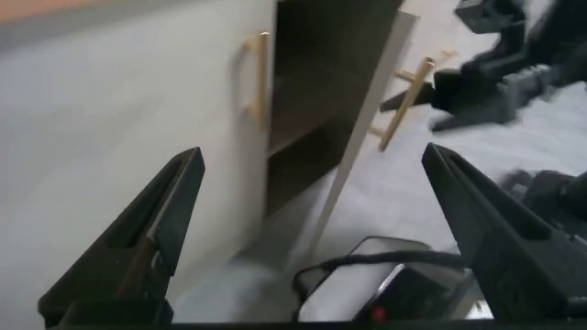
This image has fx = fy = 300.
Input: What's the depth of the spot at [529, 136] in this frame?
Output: Approximately 115.7 centimetres.
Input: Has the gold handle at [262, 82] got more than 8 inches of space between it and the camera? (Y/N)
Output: Y.
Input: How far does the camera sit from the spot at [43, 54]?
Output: Around 16.0 centimetres.
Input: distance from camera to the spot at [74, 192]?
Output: Close to 23.5 centimetres.
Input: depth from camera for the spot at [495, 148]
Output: 107.3 centimetres.
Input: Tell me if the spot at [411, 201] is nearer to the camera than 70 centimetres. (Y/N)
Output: N.
